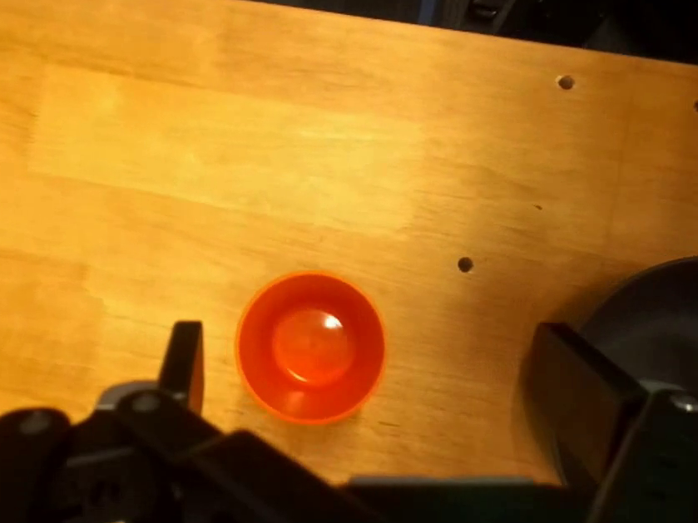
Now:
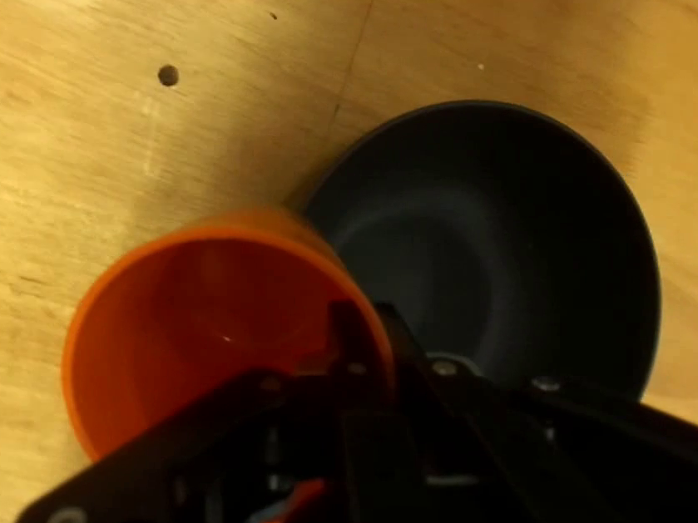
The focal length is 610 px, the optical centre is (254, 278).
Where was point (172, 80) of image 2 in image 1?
[468, 267]
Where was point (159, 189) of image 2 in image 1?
[469, 348]
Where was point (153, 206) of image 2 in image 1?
[466, 361]
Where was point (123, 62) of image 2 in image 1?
[431, 261]
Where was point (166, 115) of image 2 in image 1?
[467, 293]
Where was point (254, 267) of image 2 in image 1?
hidden
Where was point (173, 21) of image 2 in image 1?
[462, 225]
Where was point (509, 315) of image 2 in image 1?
out of view
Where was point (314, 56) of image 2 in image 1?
[576, 230]
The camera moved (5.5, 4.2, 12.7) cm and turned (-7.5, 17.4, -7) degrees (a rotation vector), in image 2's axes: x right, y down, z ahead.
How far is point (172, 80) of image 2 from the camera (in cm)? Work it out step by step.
Match in image 1: (468, 267)
Lens distortion: small
Corrected for the turn = (468, 267) rotated by (7.5, -17.4, 7) degrees = (280, 203)
Disparity in y = 203 − 80 = 123 px
Pixels from centre = 203 − 278 = -75 px
Depth = (focal length × move down − pixels from centre × move ahead) / disparity = (610 × 4.2 − (-75) × 12.7) / 123 = (2562 − (-952.5)) / 123 = 3514.5 / 123 = 28.6 cm
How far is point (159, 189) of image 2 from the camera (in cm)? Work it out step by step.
Match in image 1: (469, 348)
Lens distortion: small
Corrected for the turn = (469, 348) rotated by (7.5, -17.4, 7) degrees = (270, 279)
Disparity in x = 270 − 159 = 111 px
Pixels from centre = 270 − 254 = 16 px
Depth = (focal length × move right − pixels from centre × move ahead) / disparity = (610 × 5.5 − 16 × 12.7) / 111 = (3355 − 203.2) / 111 = 3151.8 / 111 = 28.4 cm
